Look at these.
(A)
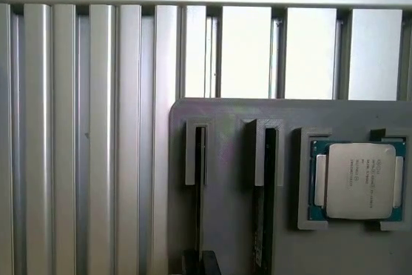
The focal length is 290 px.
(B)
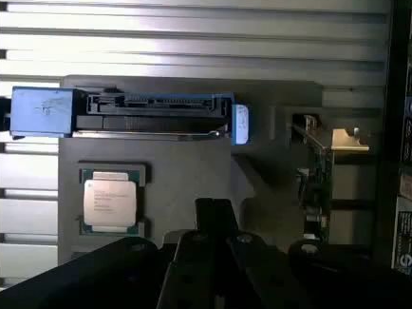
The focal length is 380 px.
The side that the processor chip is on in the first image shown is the right.
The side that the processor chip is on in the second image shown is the left.
